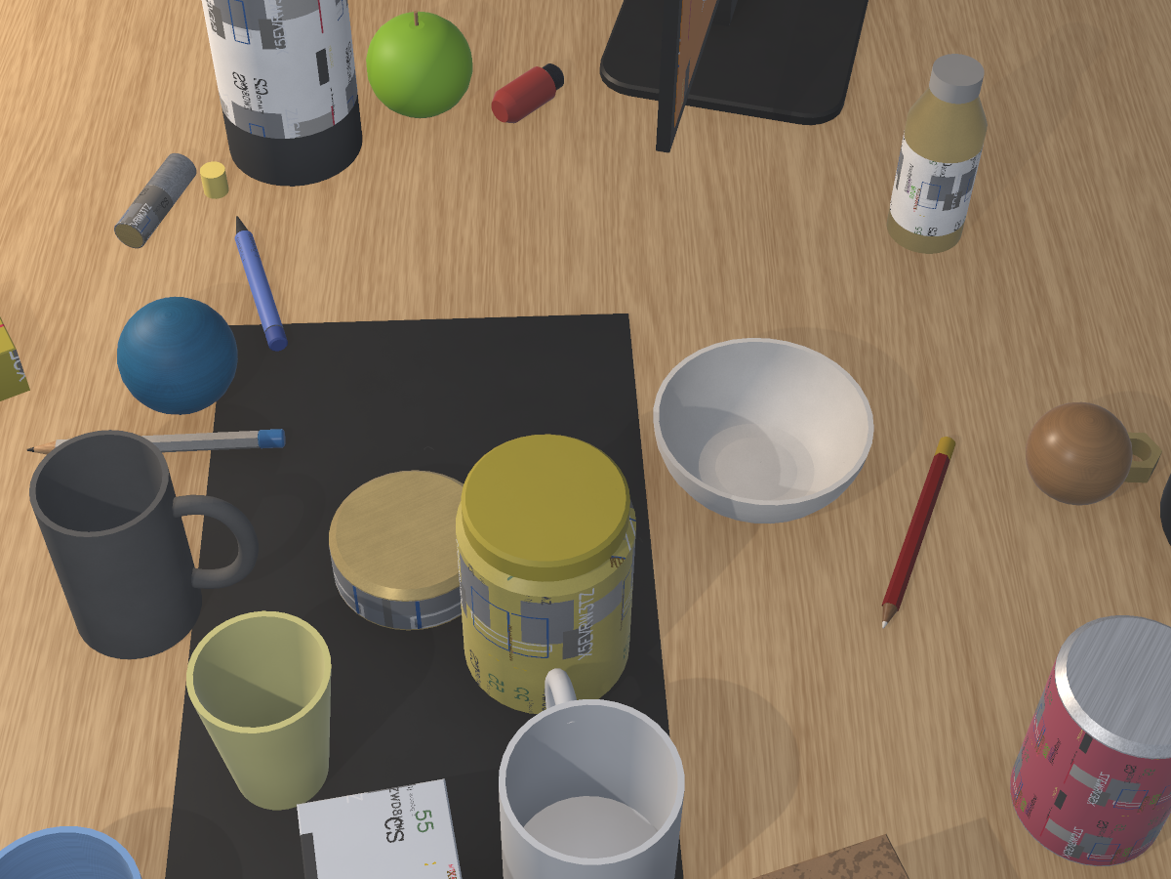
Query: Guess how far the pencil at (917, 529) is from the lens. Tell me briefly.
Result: Roughly 0.956 m from the viewpoint.
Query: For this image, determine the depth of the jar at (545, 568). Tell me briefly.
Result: Depth: 0.789 m.
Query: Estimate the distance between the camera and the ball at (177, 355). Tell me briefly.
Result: About 0.962 m from the camera.
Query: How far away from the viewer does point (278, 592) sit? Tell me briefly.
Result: 0.931 m.
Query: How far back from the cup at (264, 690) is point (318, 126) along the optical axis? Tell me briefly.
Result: The gap is 0.259 m.
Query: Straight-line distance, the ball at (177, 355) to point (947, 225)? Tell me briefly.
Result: Somewhere around 0.474 m.
